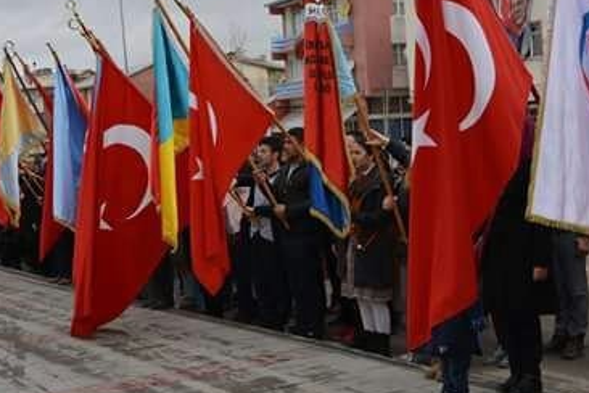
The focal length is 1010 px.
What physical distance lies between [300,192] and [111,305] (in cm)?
190

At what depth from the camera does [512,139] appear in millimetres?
5746

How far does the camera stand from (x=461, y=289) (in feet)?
18.0

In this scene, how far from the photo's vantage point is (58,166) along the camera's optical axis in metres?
10.0

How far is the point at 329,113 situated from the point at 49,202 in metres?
3.86

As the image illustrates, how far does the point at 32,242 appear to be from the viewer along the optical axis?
1412 cm

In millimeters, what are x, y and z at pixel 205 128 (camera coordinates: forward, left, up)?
(8170, 728, 557)

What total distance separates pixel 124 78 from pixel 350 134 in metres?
2.18

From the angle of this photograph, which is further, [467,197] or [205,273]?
[205,273]

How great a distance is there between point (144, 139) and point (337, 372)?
3.20 meters

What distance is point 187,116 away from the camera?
8.67m

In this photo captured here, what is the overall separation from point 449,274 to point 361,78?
165ft

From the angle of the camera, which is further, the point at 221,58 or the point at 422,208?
the point at 221,58

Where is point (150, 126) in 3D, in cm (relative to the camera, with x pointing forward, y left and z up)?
(910, 131, 64)

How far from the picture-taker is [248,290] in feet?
31.4

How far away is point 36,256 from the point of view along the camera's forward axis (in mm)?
14272

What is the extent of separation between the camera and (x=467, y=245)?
553 cm

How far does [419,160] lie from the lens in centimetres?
581

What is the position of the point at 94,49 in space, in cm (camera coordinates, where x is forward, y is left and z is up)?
(908, 183, 135)

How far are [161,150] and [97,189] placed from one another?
0.66 meters
